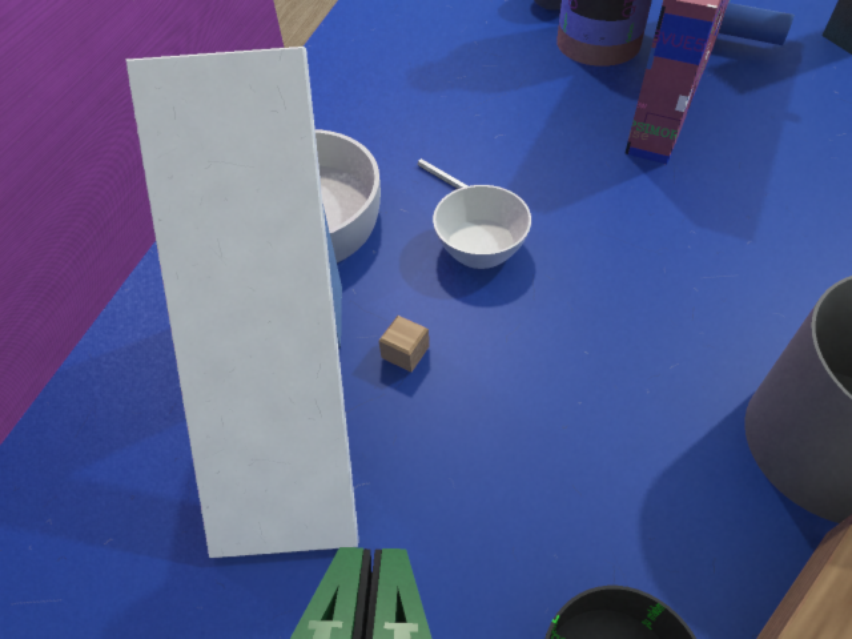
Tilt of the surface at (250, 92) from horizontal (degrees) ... 50 degrees
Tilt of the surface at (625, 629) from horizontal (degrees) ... 0 degrees
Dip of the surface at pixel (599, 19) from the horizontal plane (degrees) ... 90 degrees
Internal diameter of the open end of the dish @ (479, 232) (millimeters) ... 48 millimeters
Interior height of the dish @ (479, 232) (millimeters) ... 18 millimeters
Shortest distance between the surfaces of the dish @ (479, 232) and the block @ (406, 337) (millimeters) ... 46 millimeters
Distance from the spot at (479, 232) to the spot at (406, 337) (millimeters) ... 88 millimeters
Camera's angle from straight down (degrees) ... 37 degrees
